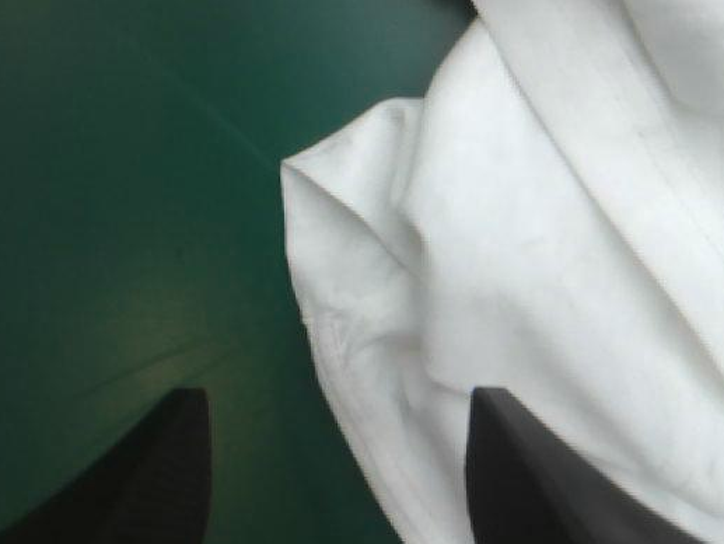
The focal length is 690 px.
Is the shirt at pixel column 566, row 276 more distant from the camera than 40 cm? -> nope
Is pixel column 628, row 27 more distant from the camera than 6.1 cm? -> yep
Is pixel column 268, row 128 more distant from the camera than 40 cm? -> nope
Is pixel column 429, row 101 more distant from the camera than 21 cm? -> nope
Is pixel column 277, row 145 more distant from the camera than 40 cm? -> nope
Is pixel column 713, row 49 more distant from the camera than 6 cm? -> yep
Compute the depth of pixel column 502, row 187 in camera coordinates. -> The camera sees pixel column 502, row 187 at a depth of 15.6 cm.
